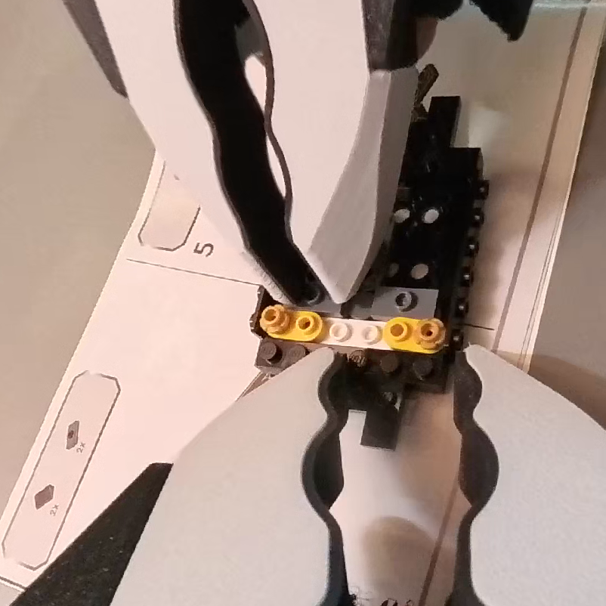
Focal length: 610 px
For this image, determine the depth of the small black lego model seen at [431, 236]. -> Around 15.6cm.
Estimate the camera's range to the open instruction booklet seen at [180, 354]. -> About 17.9cm from the camera.
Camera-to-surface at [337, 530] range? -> I'd say 7.9cm.
